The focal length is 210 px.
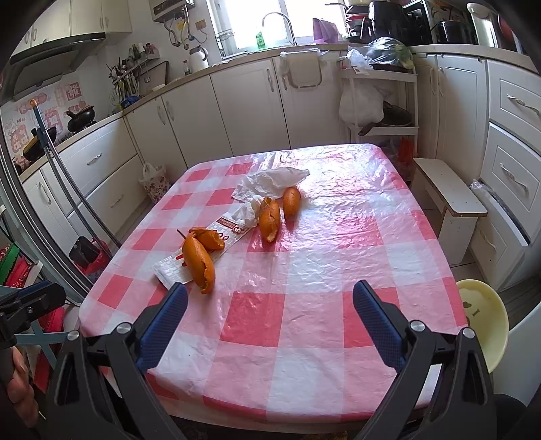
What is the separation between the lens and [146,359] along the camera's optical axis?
0.182 ft

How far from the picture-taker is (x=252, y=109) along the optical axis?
1.063m

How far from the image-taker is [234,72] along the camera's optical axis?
91.7 cm

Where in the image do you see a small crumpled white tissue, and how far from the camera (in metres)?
(244, 213), 0.285 metres

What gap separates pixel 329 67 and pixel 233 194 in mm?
959

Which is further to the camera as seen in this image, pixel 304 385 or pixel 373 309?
pixel 304 385

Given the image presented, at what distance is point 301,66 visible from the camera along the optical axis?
0.763 metres

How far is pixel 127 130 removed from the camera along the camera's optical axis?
1.157 meters

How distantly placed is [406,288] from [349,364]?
93 millimetres

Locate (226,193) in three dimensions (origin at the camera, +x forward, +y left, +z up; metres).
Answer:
(0.385, 0.083, 0.063)

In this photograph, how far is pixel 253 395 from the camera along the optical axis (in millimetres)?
122

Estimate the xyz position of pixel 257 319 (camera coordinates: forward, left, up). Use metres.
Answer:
(0.181, 0.012, -0.086)

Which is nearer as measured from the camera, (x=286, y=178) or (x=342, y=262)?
(x=342, y=262)

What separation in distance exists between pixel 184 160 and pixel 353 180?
4.287ft

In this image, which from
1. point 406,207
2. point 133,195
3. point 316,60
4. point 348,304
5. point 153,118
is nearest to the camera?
point 348,304

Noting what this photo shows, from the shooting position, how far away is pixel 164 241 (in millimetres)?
306

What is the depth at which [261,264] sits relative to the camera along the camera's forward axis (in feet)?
0.771

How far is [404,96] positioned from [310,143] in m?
0.660
